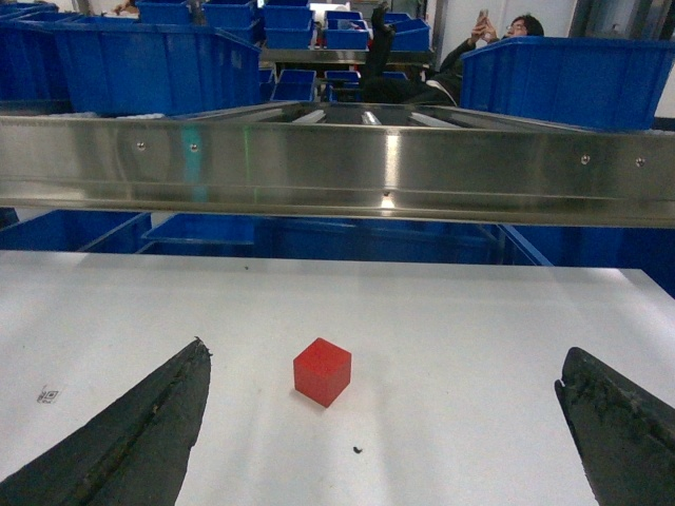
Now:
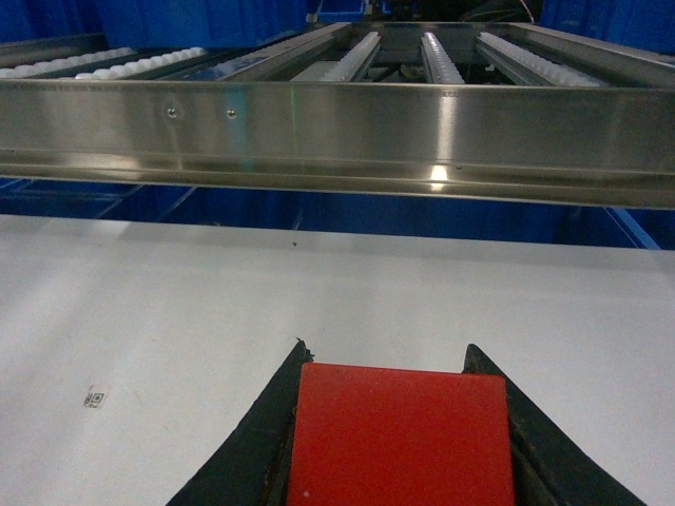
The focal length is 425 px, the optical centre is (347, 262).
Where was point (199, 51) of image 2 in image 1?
[161, 116]
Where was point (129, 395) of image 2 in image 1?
[83, 391]
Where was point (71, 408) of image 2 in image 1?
[24, 404]
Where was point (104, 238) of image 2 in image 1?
[63, 266]
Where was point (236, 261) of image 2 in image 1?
[192, 282]
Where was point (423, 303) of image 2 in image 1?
[361, 310]
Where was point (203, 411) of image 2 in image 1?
hidden
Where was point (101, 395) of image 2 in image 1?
[55, 392]
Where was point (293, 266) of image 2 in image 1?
[245, 284]
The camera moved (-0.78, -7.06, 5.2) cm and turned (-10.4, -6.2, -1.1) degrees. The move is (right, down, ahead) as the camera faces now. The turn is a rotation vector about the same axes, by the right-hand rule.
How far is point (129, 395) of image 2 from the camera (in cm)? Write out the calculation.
In image 1: (83, 391)
Lens distortion: small
With the camera's turn undone = (83, 391) rotated by (10.4, 6.2, 1.1) degrees = (149, 301)
Disparity in y = 301 - 395 = -94 px
Pixels from centre = 301 - 262 = 39 px
Depth = (focal length * move down - pixels from centre * move ahead) / disparity = (425 * (-7.06) - 39 * 5.2) / (-94) = (-3000.5 - 202.8) / (-94) = -3203.3 / (-94) = 34.1 cm
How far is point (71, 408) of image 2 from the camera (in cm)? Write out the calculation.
In image 1: (24, 404)
Lens distortion: small
With the camera's turn undone = (24, 404) rotated by (10.4, 6.2, 1.1) degrees = (100, 310)
Disparity in y = 310 - 408 = -98 px
Pixels from centre = 310 - 262 = 48 px
Depth = (focal length * move down - pixels from centre * move ahead) / disparity = (425 * (-7.06) - 48 * 5.2) / (-98) = (-3000.5 - 249.6) / (-98) = -3250.1 / (-98) = 33.2 cm
